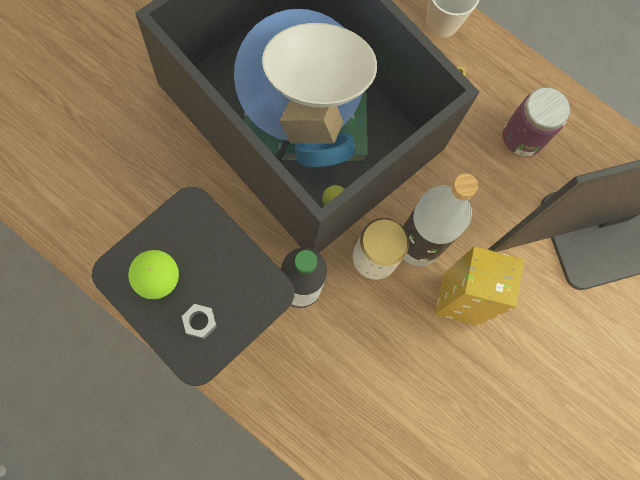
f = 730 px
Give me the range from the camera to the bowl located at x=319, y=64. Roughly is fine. 1.12 m.
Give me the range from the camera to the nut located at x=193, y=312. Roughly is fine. 0.93 m.
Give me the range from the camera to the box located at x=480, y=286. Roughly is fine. 1.00 m.
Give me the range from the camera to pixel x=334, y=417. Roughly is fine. 1.13 m.
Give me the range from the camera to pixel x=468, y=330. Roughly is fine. 1.18 m.
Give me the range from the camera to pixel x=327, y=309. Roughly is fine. 1.17 m.
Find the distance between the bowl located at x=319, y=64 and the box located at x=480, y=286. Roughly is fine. 0.41 m.
